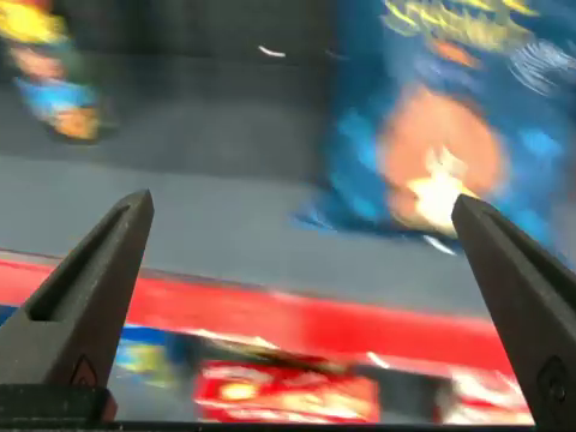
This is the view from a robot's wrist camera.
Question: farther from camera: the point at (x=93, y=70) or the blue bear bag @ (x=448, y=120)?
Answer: point at (x=93, y=70)

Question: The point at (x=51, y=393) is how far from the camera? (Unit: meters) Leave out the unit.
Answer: 0.060

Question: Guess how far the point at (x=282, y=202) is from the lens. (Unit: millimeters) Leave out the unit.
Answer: 351

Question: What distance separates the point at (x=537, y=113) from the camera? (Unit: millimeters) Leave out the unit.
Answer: 261

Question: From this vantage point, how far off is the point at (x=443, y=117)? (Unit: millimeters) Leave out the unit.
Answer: 256

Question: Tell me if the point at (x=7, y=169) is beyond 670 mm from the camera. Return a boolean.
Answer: false

